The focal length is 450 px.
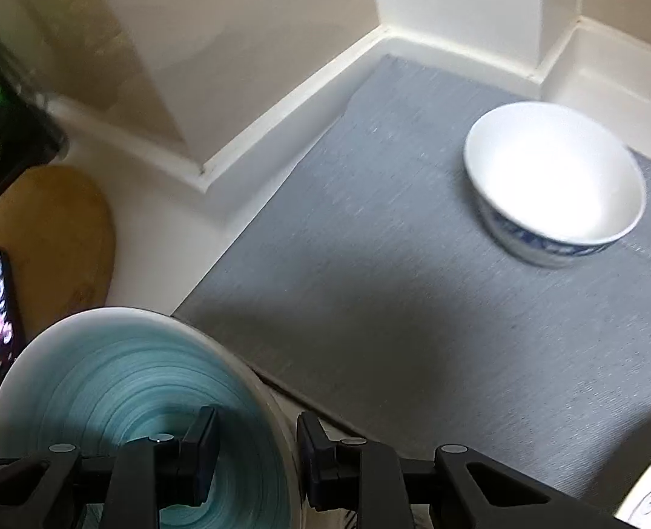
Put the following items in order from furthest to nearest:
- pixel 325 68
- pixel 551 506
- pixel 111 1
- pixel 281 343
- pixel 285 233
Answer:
pixel 325 68 > pixel 285 233 > pixel 281 343 > pixel 111 1 > pixel 551 506

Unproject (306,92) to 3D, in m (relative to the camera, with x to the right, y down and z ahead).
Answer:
(-0.011, -0.133, 0.335)

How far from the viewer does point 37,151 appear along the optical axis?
442 mm

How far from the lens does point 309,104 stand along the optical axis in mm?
336

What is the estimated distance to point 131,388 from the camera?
0.149 meters

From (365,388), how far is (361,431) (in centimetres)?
2.5

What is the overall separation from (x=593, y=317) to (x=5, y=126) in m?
0.569

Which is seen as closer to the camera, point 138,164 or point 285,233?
point 285,233

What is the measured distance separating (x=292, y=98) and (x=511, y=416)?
0.263 metres

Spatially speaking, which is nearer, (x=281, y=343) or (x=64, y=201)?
(x=281, y=343)

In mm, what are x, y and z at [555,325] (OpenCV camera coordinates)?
(141, 33, 251)

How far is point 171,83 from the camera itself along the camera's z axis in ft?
0.820

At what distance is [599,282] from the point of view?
0.852 ft

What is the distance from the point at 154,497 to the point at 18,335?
11.88 inches

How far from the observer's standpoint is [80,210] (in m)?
0.366

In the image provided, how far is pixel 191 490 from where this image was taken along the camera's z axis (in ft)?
0.296

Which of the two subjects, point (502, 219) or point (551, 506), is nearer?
point (551, 506)

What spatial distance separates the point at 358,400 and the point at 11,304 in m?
0.285

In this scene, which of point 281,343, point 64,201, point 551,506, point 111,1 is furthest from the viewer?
point 64,201

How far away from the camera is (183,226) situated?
0.349 m

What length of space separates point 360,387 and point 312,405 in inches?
1.12

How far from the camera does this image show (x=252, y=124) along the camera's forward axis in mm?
317

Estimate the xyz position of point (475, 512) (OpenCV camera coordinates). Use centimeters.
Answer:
(2.6, 3.9, 6.4)
